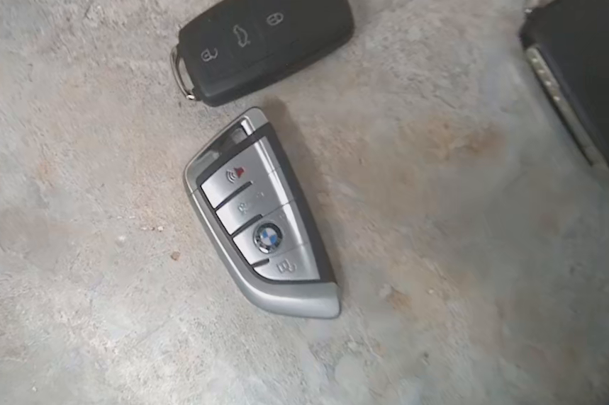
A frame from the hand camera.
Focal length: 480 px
the silver car key at (244, 191)_width: 38 mm
the silver car key at (244, 191) z distance from camera: 183 mm
the smooth black car key at (282, 20)–the silver car key at (244, 191) distance: 62 mm
